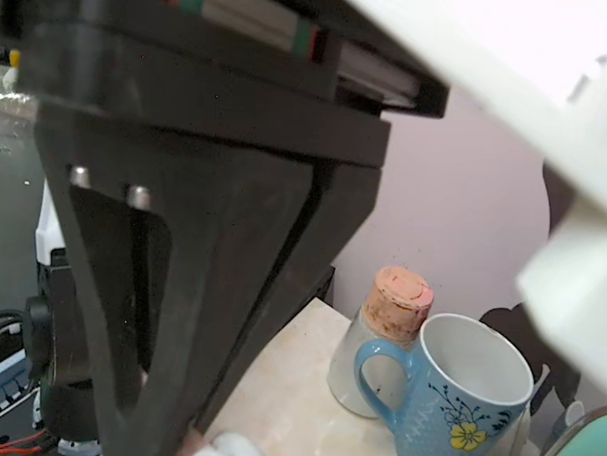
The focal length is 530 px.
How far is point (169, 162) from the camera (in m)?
0.089
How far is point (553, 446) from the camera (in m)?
0.307
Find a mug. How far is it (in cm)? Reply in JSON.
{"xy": [452, 439], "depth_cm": 37.1}
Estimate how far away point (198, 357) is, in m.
0.100
